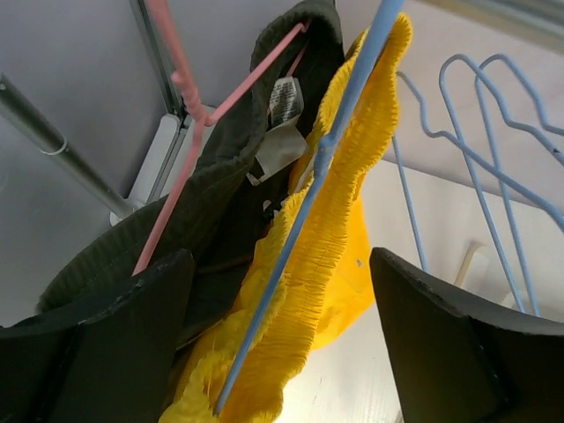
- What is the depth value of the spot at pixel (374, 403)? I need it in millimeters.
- Around 487 millimeters
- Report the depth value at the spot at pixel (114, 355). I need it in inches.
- Around 3.2 inches
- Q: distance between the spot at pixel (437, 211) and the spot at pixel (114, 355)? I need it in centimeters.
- Around 59.8 centimeters
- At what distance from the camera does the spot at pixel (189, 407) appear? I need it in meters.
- Around 0.142 meters
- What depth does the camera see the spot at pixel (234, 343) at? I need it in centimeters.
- Around 19.6 centimeters
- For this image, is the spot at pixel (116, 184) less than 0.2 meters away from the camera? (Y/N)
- N
